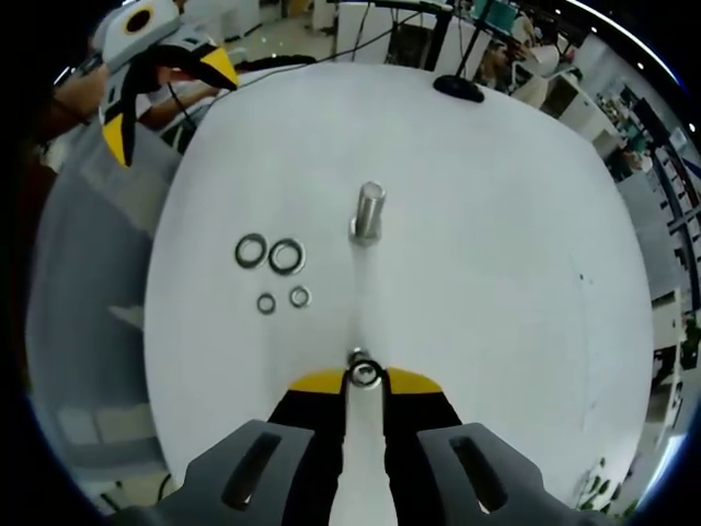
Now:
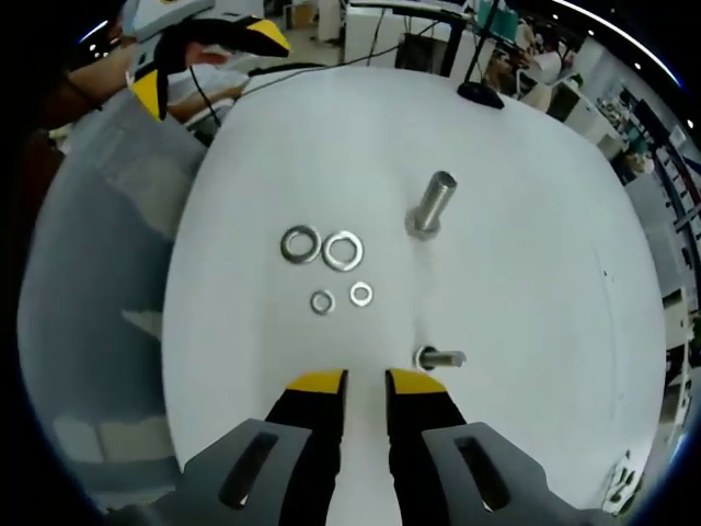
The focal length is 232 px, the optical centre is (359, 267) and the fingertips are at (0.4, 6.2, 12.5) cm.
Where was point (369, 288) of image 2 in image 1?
[308, 291]
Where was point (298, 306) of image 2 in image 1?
[248, 307]
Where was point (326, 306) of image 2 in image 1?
[270, 308]
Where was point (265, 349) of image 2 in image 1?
[222, 344]
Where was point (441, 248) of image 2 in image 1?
[384, 253]
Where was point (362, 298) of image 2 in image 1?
[301, 300]
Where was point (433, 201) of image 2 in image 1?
[367, 210]
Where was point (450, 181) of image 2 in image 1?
[379, 193]
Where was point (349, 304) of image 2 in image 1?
[291, 305]
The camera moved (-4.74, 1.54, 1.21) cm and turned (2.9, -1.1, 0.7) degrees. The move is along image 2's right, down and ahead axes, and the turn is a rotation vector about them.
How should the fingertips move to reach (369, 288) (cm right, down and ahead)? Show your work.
In image 1: (308, 291)
Lens distortion: small
With the camera's turn undone = (308, 291) rotated by (-2.9, 1.1, -0.7) degrees = (313, 303)
Disparity in x = 313 - 369 = -56 px
Pixels from centre = 313 - 359 = -46 px
Depth = (focal length · move right - pixels from centre · move ahead) / disparity = (232 · (-4.74) - (-46) · 1.21) / (-56) = (-1099.68 - (-55.66)) / (-56) = -1044.02 / (-56) = 18.6 cm
Right of the camera = (x - centre x) · depth / focal length = (369 - 359) · 18.6 / 232 = 0.8 cm
Down from the camera = (y - centre y) · depth / focal length = (288 - 267) · 18.6 / 232 = 1.7 cm
From the fingertips = (right, down, depth) - fingertips = (0.8, 1.7, 18.6) - (0.4, 6.2, 12.5) = (0.4, -4.5, 6.1) cm
Between the fingers? no
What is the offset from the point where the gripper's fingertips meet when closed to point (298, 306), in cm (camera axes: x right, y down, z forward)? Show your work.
In image 1: (248, 307)
Lens distortion: too large to triangulate
Estimated depth ≈ 17.4 cm
Right of the camera = (x - centre x) · depth / focal length = (298 - 359) · 17.4 / 232 = -4.6 cm
Down from the camera = (y - centre y) · depth / focal length = (306 - 267) · 17.4 / 232 = 2.9 cm
From the fingertips = (right, down, depth) - fingertips = (-4.6, 2.9, 17.4) - (0.4, 6.2, 12.5) = (-5.0, -3.3, 4.9) cm
Between the fingers? no
